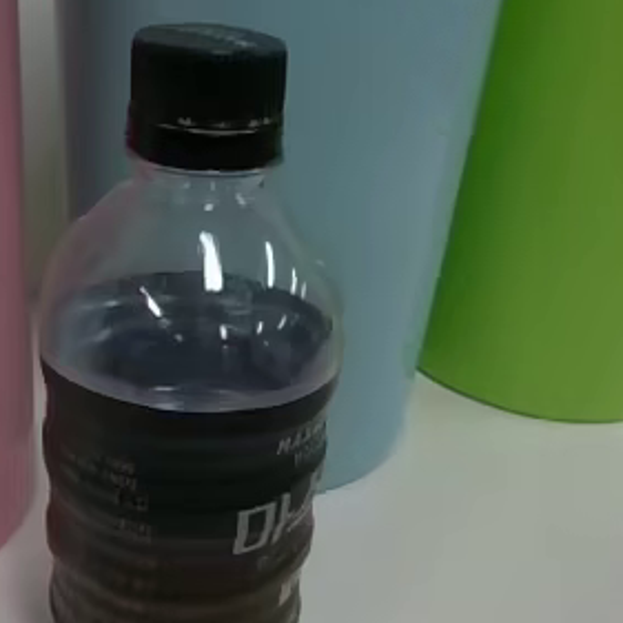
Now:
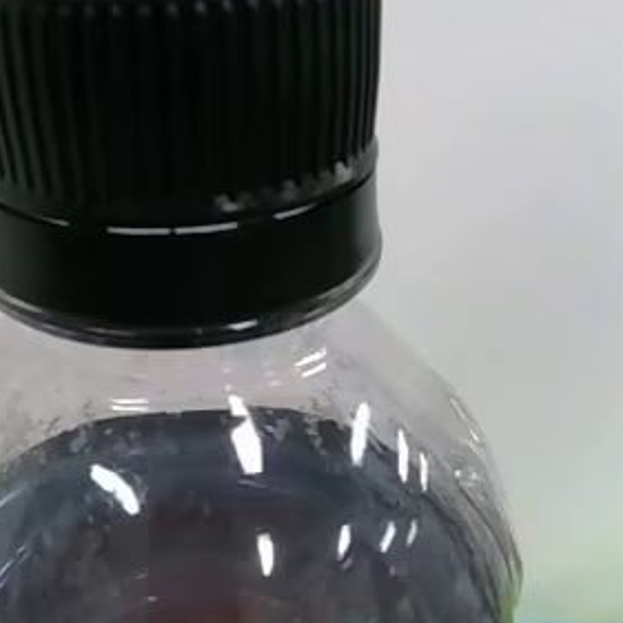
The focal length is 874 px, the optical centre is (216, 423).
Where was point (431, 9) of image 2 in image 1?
out of view
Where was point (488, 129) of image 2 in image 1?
out of view
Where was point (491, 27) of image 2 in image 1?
out of view
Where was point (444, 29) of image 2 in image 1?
out of view
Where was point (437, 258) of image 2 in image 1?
out of view
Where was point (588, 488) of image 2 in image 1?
out of view
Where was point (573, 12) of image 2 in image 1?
out of view
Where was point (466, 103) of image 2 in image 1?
out of view
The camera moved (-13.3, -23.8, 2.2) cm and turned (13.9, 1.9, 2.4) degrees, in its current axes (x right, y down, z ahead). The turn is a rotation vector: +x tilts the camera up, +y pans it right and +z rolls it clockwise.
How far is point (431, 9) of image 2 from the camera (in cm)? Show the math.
Same point in image 1: out of view, so can't triangulate
Estimated depth ≈ 30.7 cm
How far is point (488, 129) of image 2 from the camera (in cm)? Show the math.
Same point in image 1: out of view, so can't triangulate
Estimated depth ≈ 32.8 cm
